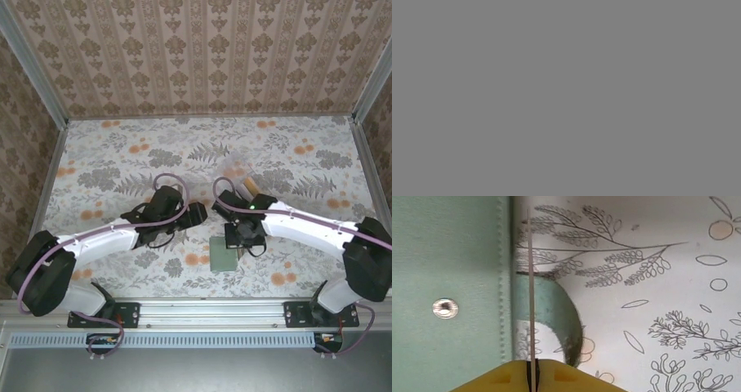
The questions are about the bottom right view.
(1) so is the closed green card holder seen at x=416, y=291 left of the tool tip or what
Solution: Yep.
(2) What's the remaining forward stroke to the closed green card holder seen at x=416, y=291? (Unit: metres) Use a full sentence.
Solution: Ignoring sideways offset, the closed green card holder seen at x=416, y=291 is ahead of the fingertips along the gripper's axis by 0.047 m.
